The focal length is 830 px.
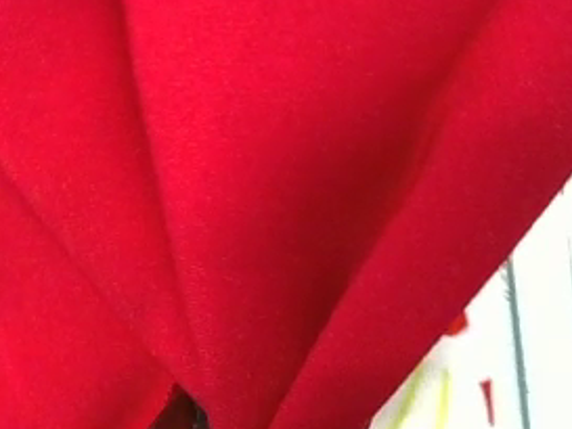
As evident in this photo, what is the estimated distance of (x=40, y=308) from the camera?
0.187 metres

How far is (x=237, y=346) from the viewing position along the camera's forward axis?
127mm

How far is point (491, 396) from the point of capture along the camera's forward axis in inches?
10.72

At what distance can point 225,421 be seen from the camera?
0.111m

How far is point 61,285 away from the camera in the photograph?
0.186 m

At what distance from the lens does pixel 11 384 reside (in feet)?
0.620

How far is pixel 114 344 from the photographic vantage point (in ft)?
0.593
